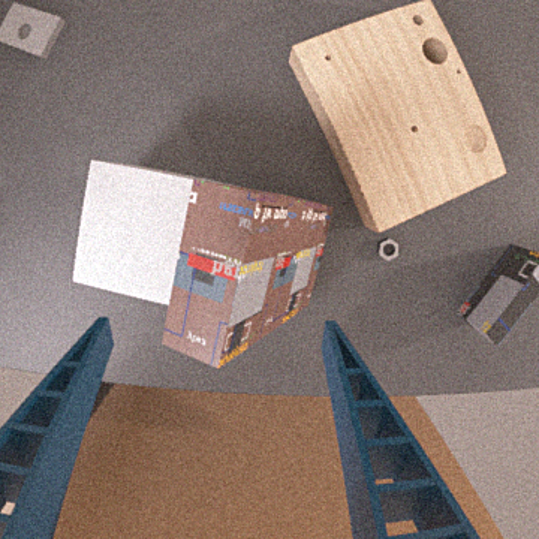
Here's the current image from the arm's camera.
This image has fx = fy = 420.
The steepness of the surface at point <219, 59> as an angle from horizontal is 0 degrees.
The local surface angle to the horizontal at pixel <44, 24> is 0 degrees.
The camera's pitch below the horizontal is 78 degrees.
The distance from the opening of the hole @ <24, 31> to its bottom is 0.7 centimetres.
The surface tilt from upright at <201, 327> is 68 degrees.
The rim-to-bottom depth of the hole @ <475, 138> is 0.4 centimetres.
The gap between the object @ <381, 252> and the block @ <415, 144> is 1.6 centimetres.
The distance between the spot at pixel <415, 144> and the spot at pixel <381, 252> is 9.3 centimetres.
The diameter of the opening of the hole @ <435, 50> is 2.2 centimetres.
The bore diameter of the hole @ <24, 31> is 1.6 centimetres.
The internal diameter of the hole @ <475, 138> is 2.2 centimetres.
